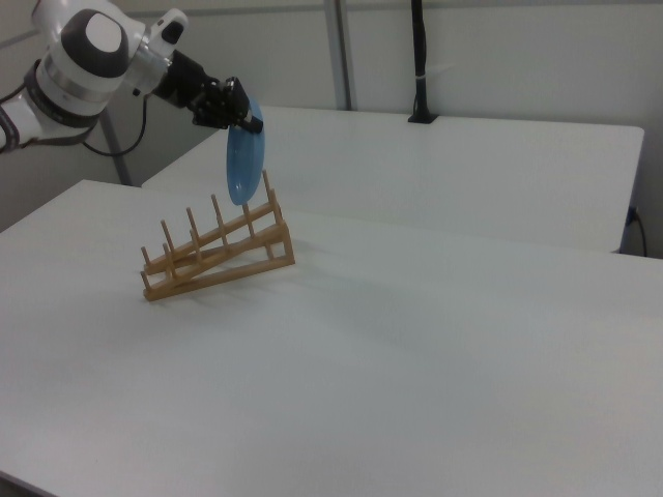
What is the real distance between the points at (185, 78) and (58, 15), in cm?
18.9
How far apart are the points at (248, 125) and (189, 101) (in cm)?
11.1
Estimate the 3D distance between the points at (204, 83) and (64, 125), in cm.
21.5
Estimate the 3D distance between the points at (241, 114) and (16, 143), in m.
0.343
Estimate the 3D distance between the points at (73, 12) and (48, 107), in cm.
12.8
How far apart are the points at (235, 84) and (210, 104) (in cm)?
5.2
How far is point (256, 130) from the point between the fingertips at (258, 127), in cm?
0.6
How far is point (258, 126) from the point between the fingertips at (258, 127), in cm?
1.4
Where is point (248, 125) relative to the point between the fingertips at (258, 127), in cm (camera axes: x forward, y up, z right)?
-1.8, 0.0, -1.5
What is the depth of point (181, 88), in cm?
94.2
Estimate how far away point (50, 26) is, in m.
0.821
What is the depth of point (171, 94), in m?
0.947
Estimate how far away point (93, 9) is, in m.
0.855
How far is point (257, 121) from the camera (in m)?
1.030
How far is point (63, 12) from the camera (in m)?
0.825
